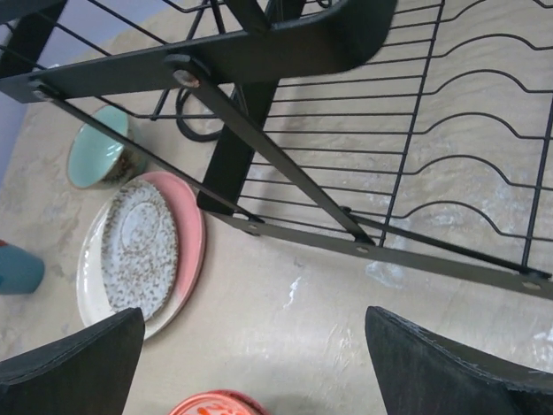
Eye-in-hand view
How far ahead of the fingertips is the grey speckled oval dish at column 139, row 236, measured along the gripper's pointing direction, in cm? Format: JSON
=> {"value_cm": 23.9}
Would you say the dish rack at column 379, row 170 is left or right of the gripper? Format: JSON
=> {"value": "right"}
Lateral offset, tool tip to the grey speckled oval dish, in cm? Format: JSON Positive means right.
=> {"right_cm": -13.4}
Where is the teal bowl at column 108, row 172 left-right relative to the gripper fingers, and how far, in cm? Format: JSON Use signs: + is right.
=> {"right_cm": -16.9}
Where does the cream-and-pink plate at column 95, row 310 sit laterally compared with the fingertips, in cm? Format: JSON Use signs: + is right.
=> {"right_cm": -19.3}
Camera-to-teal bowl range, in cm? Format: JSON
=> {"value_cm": 45.1}
